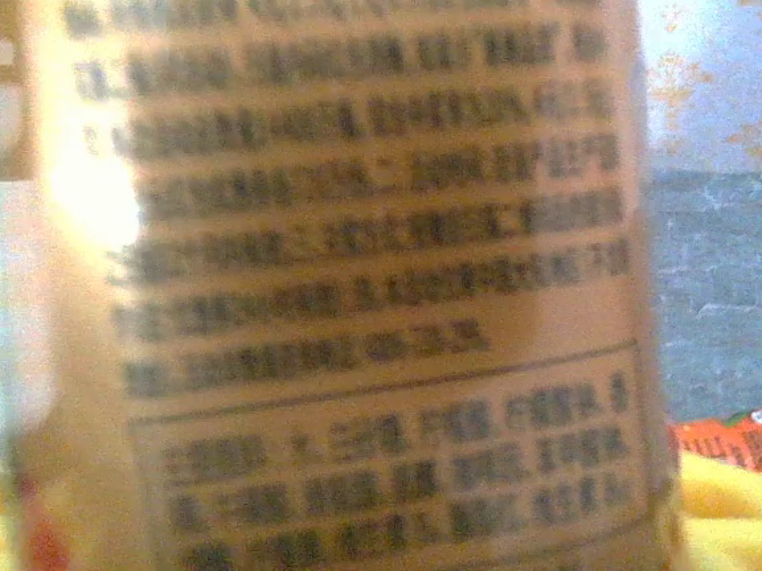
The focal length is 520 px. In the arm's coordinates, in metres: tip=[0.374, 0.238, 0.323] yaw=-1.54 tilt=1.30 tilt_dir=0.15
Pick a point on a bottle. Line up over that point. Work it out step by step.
Bottle: pixel (375, 267)
Going straight down, the gripper lands: below the image
Offset right in the image ~ 0.023 m
Offset up in the image ~ -0.009 m (measured parallel to the ground, though from here the point appears above the landing spot)
Image right, in the arm's axes = (cos(yaw), sin(yaw)) = (cos(-1.54), sin(-1.54)) = (0.031, -1.000)
Image up, in the arm's axes = (-sin(yaw), cos(yaw)) = (1.000, 0.031)
Move = offset right * image right + offset up * image up = 0.023 * (0.031, -1.000) + (-0.009) * (1.000, 0.031) = (-0.008, -0.023) m
Goal = tip + move = (0.374, 0.238) + (-0.008, -0.023) = (0.366, 0.215) m
Distance to move = sqrt((-0.008)**2 + (-0.023)**2) = 0.024 m
Lined up already (within 0.02 m)? 0.024 >= 0.02, so no
